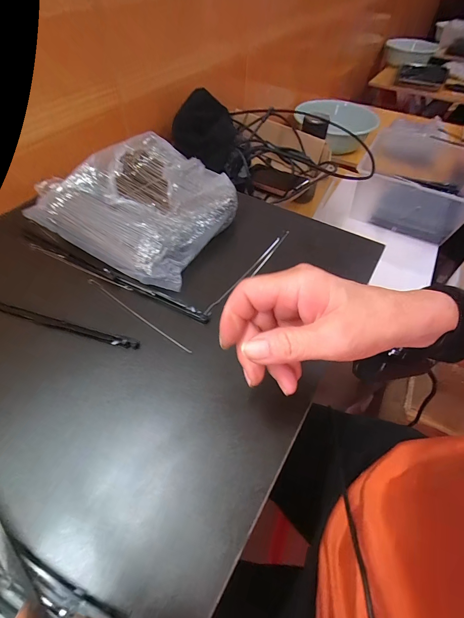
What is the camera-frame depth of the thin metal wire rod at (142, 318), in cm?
33.5
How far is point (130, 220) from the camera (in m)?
0.366
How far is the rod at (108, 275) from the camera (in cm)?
36.6
